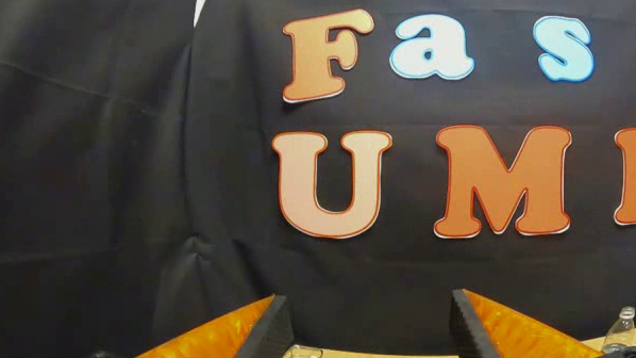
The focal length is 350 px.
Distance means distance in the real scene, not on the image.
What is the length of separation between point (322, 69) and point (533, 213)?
0.73m

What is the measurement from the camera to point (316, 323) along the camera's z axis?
919 mm

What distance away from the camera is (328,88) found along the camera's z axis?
3.000 feet

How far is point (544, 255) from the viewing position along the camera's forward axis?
0.73 metres

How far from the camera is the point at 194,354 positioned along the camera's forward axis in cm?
9.8

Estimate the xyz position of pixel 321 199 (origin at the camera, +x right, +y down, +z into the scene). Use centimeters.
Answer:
(0.9, 6.4, 90.8)

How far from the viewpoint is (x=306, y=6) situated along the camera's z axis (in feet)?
3.16

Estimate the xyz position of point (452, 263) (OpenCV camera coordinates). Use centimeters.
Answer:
(33.6, 25.4, 80.0)

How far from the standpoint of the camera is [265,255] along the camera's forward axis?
0.96 metres

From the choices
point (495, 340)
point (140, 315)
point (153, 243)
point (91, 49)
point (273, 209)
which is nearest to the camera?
point (495, 340)

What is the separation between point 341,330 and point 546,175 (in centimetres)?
73.7

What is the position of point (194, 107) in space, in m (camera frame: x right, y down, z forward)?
(-0.379, -0.235, 0.959)

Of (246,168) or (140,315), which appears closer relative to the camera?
(140,315)

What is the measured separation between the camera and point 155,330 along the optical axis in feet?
2.38

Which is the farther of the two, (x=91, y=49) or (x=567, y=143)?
(x=567, y=143)

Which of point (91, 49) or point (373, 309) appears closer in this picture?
point (91, 49)

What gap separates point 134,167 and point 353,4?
2.682 ft

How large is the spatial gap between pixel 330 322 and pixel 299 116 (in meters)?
0.67

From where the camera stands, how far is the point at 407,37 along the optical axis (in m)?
0.86

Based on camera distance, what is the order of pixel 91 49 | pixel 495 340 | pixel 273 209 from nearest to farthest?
1. pixel 495 340
2. pixel 91 49
3. pixel 273 209

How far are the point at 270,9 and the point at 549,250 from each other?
1.19 meters

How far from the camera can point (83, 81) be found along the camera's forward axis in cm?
56.7

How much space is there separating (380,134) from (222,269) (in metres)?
0.63
